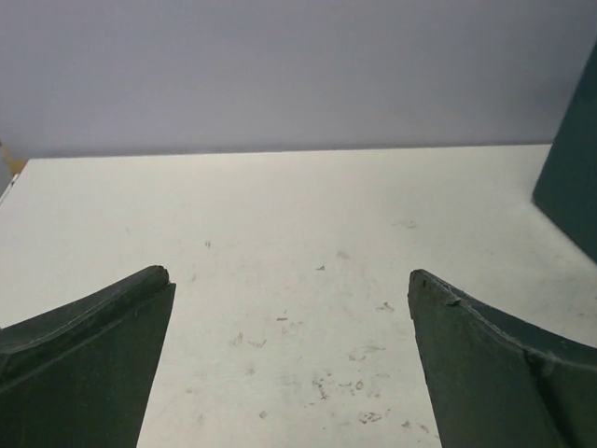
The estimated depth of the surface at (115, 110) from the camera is 25.4 inches.
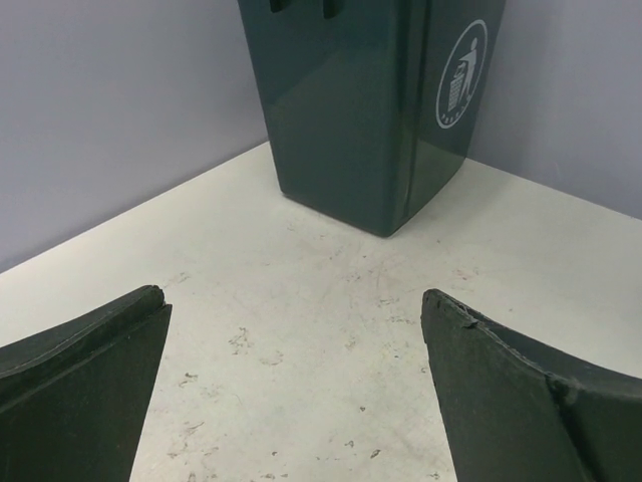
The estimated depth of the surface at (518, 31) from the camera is 26.1 inches.
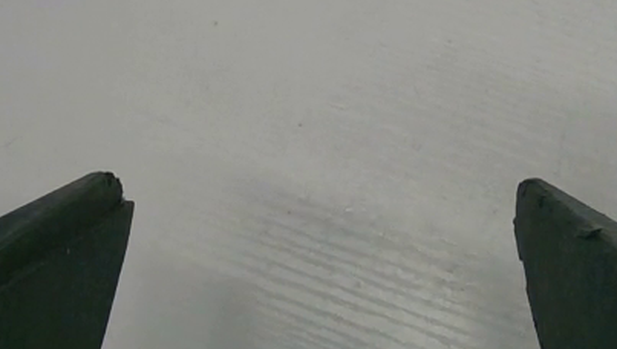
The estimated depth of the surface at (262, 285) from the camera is 8.2 inches.
